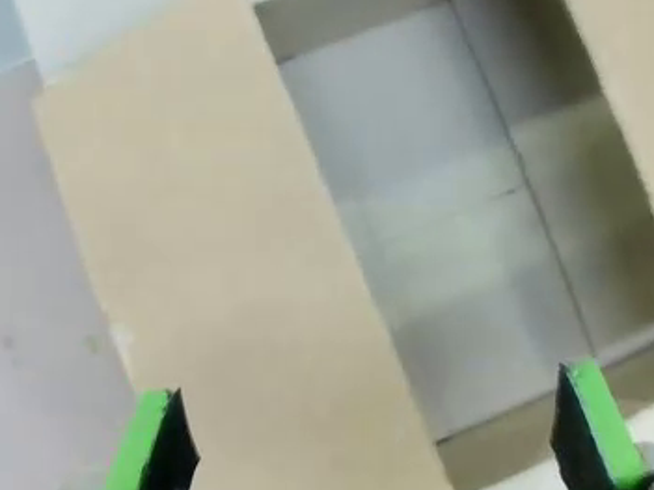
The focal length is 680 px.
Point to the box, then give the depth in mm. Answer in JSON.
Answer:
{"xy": [466, 181], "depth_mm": 390}

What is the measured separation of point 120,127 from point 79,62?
0.05 meters

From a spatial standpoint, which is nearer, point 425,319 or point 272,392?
point 272,392

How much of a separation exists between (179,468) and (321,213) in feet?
0.43

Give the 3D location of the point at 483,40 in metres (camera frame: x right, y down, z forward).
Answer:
(0.096, -0.124, 0.392)

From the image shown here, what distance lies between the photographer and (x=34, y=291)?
1.302 ft

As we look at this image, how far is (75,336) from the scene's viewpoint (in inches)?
15.57

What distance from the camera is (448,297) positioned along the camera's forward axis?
388 millimetres

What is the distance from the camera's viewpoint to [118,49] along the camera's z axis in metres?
0.27

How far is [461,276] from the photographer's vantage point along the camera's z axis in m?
0.39

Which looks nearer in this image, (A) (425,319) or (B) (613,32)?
(B) (613,32)

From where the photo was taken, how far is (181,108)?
0.26 meters

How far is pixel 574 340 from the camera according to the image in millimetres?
386

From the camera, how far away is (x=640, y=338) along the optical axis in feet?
1.26

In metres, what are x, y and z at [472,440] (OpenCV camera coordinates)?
(0.082, 0.111, 0.367)

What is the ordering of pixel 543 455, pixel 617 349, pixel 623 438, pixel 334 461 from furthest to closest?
pixel 617 349
pixel 543 455
pixel 334 461
pixel 623 438

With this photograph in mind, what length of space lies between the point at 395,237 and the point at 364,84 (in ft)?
0.30

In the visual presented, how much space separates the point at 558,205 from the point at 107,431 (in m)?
0.31
